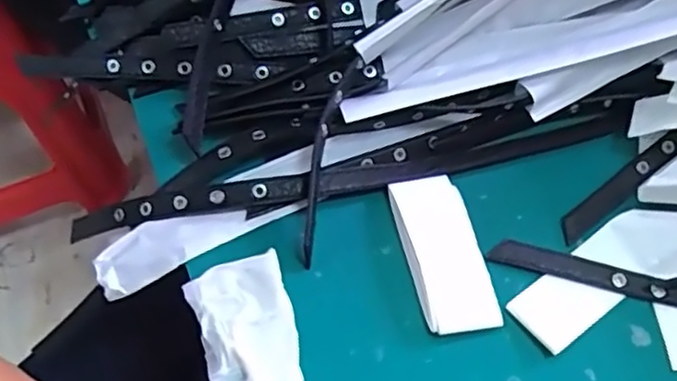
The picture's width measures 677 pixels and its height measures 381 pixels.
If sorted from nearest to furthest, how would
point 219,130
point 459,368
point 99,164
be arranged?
point 459,368 → point 219,130 → point 99,164

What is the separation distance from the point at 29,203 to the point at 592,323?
42.39 inches

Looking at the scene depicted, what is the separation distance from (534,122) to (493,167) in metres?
0.051

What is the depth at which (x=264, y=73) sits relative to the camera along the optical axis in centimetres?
54.8

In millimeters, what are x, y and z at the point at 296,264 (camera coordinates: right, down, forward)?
(-30, 53, 478)

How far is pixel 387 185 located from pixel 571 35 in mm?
205

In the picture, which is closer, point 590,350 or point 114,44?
point 590,350

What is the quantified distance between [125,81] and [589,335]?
40.9 cm

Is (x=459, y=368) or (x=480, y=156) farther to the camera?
(x=480, y=156)

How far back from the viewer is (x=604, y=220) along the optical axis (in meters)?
0.502

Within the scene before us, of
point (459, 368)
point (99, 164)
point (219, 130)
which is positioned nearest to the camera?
point (459, 368)

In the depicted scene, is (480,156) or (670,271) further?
(480,156)

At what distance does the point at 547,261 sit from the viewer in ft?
1.593

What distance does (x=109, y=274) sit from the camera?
481 mm

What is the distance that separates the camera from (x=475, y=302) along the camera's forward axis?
46.2 cm

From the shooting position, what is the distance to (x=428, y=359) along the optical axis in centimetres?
44.6

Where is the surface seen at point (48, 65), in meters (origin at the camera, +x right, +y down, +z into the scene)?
(-0.243, -0.105, 0.572)

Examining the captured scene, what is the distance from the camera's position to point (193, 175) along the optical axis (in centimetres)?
50.0

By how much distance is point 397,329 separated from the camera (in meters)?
0.457

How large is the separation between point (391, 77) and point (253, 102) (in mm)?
109

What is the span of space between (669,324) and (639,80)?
0.669 feet

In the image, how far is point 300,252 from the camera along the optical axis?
479 mm

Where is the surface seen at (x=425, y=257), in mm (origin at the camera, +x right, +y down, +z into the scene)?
(63, 49, 479)
